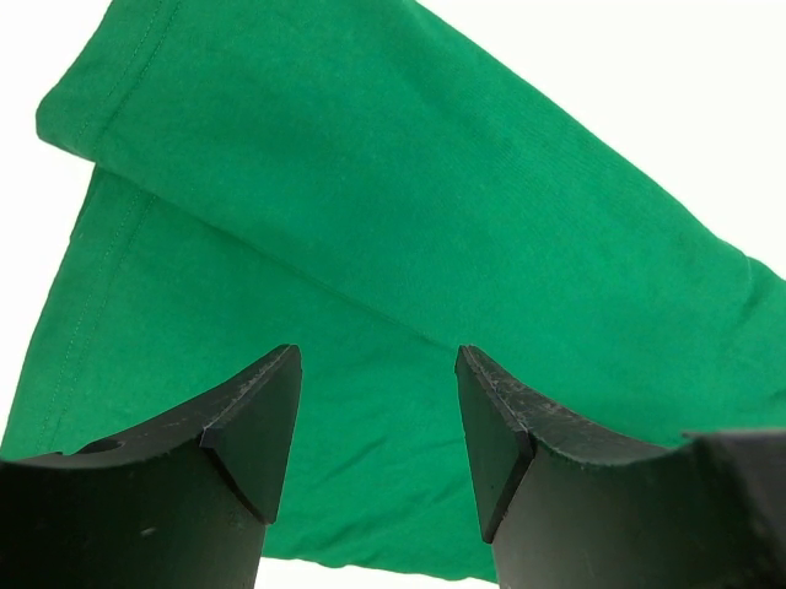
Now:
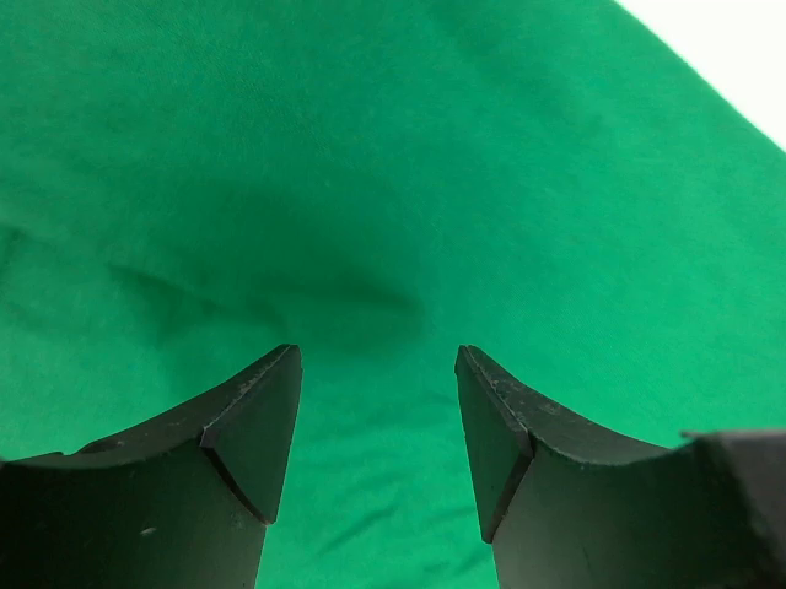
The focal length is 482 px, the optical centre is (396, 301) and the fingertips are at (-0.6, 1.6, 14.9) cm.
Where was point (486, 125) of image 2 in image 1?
[440, 143]
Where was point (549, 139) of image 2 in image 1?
[480, 153]
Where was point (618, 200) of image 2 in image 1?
[528, 194]
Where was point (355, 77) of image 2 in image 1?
[360, 113]
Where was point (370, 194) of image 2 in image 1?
[369, 186]
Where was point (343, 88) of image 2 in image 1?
[354, 119]
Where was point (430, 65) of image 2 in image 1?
[405, 108]
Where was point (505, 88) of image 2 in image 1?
[450, 121]
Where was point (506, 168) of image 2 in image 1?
[454, 172]
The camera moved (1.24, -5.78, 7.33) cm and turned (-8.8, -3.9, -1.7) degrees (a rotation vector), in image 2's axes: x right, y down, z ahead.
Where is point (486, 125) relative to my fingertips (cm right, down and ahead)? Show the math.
Match in image 1: (440, 143)
Lens distortion: small
Corrected for the turn = (440, 143) rotated by (8.8, 3.9, 1.7) degrees = (484, 56)
Disparity in y = 56 - 125 = -69 px
Pixels from centre = 56 - 301 = -245 px
Depth = (focal length * move down - pixels from centre * move ahead) / disparity = (482 * (-5.78) - (-245) * 7.33) / (-69) = (-2785.96 - (-1795.85)) / (-69) = -990.11 / (-69) = 14.3 cm
Right of the camera = (x - centre x) * depth / focal length = (486 - 396) * 14.3 / 482 = 2.7 cm
Down from the camera = (y - centre y) * depth / focal length = (125 - 301) * 14.3 / 482 = -5.2 cm
Offset = (right, down, depth) - fingertips = (2.7, -5.2, 14.3) - (-0.6, 1.6, 14.9) = (3.3, -6.8, -0.6) cm
Between the fingers? no
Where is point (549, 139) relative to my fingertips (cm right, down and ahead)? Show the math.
Match in image 1: (480, 153)
Lens distortion: small
Corrected for the turn = (480, 153) rotated by (8.8, 3.9, 1.7) degrees = (527, 68)
Disparity in y = 68 - 139 = -71 px
Pixels from centre = 68 - 301 = -233 px
Depth = (focal length * move down - pixels from centre * move ahead) / disparity = (482 * (-5.78) - (-233) * 7.33) / (-71) = (-2785.96 - (-1707.89)) / (-71) = -1078.07 / (-71) = 15.2 cm
Right of the camera = (x - centre x) * depth / focal length = (549 - 396) * 15.2 / 482 = 4.8 cm
Down from the camera = (y - centre y) * depth / focal length = (139 - 301) * 15.2 / 482 = -5.1 cm
Offset = (right, down, depth) - fingertips = (4.8, -5.1, 15.2) - (-0.6, 1.6, 14.9) = (5.4, -6.7, 0.3) cm
Between the fingers? no
